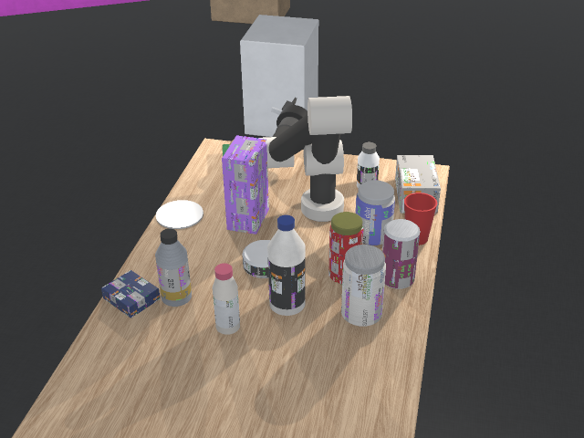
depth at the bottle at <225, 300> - 1.3 m.
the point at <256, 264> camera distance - 1.5 m.
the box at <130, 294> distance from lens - 1.4 m.
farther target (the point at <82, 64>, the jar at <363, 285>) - The point at <82, 64>.
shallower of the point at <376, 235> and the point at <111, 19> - The point at <376, 235>.
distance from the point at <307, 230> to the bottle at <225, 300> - 0.3 m.
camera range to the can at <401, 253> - 1.4 m.
